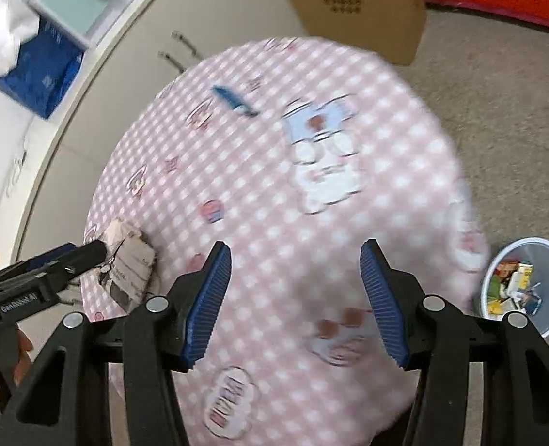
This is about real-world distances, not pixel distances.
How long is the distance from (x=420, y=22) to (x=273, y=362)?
130.3 centimetres

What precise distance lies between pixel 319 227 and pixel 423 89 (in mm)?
983

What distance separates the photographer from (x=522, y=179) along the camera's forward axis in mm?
717

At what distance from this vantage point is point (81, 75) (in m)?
0.592

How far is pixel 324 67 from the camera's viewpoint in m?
0.312

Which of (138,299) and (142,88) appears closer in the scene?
(138,299)

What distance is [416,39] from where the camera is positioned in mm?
953

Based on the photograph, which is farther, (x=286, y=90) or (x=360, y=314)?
(x=286, y=90)

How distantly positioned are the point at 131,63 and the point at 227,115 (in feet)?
1.591

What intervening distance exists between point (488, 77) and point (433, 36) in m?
0.319

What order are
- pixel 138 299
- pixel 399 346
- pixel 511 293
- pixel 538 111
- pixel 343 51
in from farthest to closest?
pixel 538 111, pixel 511 293, pixel 138 299, pixel 343 51, pixel 399 346

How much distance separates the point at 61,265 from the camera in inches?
6.30

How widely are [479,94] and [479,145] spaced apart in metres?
0.217

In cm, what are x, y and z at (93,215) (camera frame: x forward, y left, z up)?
(47.1, 32.8, 0.0)

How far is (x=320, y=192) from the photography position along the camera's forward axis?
279mm

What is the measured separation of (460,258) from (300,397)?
0.182 meters

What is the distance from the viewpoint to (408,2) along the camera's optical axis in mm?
748

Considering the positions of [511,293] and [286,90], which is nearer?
[286,90]

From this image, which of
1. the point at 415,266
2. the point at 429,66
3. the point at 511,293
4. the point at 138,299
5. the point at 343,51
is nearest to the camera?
the point at 415,266

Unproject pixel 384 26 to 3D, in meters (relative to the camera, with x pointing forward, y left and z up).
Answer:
(0.850, -0.395, 0.696)

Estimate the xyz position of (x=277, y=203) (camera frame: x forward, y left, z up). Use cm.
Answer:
(29.9, -0.3, 1.9)

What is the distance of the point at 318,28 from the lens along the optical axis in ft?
3.377

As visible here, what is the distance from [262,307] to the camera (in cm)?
28.0
